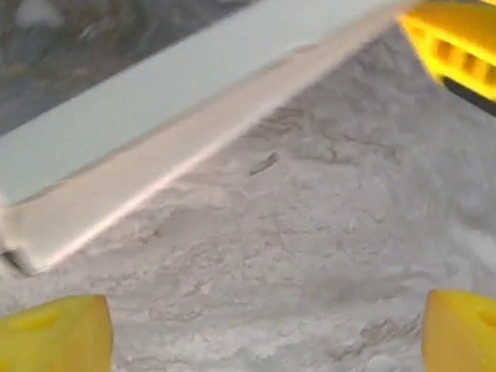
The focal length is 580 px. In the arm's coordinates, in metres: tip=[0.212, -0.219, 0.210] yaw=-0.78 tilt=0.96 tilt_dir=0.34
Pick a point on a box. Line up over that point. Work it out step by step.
Box: pixel (182, 99)
Spot straight below the gripper: (25, 332)
Gap right in the image ≈ 0.007 m
Gap up in the image ≈ 0.061 m
Image right, in the arm's axes = (cos(yaw), sin(yaw)) = (cos(-0.78), sin(-0.78)) = (0.711, -0.703)
Image up, in the arm's axes = (-sin(yaw), cos(yaw)) = (0.703, 0.711)
Move = gap right * image right + gap up * image up = 0.007 * (0.711, -0.703) + 0.061 * (0.703, 0.711) = (0.048, 0.038) m
Target = tip + move = (0.212, -0.219) + (0.048, 0.038) = (0.260, -0.181) m
Length of the move = sqrt(0.048^2 + 0.038^2) = 0.061 m
Lined up to begin with (within 0.02 m)? 0.061 >= 0.02, so no
